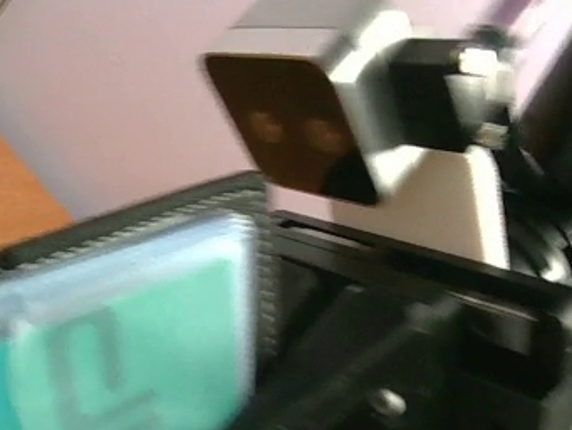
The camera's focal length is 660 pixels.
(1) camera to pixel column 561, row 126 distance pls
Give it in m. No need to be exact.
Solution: The depth is 0.20 m.
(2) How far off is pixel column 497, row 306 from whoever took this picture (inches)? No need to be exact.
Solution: It's 6 in away.
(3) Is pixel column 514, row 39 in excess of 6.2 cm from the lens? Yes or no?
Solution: Yes
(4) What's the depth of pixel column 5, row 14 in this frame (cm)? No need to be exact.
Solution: Its depth is about 92 cm.
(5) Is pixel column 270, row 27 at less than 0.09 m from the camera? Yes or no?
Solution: No
